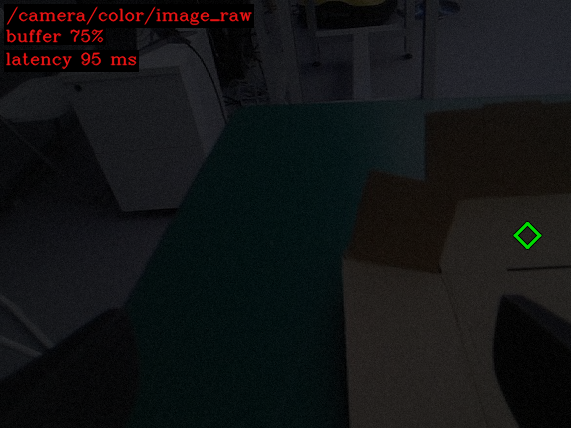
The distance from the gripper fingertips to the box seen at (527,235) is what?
42.6 cm
